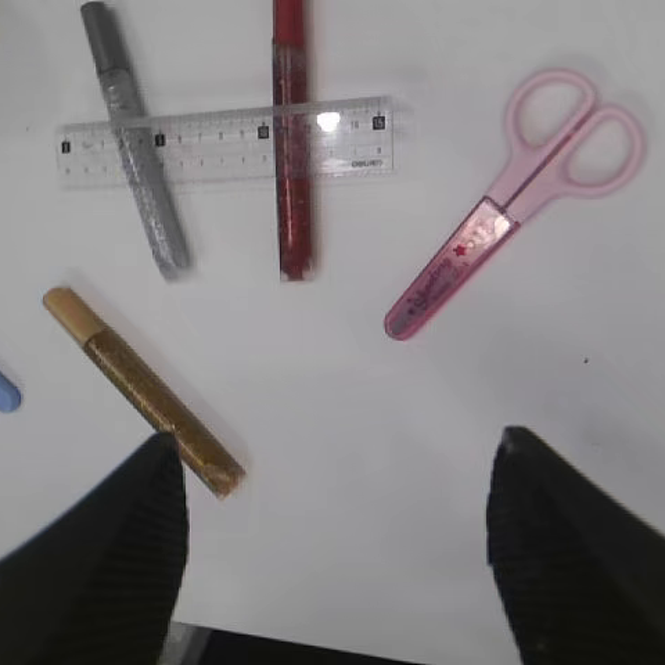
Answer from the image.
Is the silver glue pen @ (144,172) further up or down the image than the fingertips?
The silver glue pen @ (144,172) is further up in the image.

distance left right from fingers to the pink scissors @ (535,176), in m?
About 0.081 m right, I think.

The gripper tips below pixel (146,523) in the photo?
No.

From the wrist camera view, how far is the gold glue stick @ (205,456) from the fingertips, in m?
The fingertips are 0.206 m from the gold glue stick @ (205,456).

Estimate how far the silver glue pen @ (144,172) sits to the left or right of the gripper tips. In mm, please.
80 mm left.

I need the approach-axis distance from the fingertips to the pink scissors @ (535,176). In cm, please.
15.9 cm from the fingertips.

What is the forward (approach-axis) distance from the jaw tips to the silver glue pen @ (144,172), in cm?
20.6 cm or so.

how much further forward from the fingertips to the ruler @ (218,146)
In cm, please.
Roughly 19.6 cm ahead of the tips.

